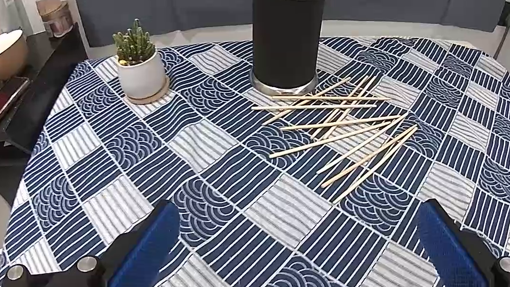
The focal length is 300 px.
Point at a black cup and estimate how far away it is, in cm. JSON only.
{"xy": [288, 7], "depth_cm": 37.3}
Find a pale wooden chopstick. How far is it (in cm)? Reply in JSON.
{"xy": [360, 180], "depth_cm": 35.1}
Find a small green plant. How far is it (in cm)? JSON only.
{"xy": [134, 46], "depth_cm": 38.2}
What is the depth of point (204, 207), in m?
0.312
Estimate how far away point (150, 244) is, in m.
0.083
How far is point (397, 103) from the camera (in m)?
0.470
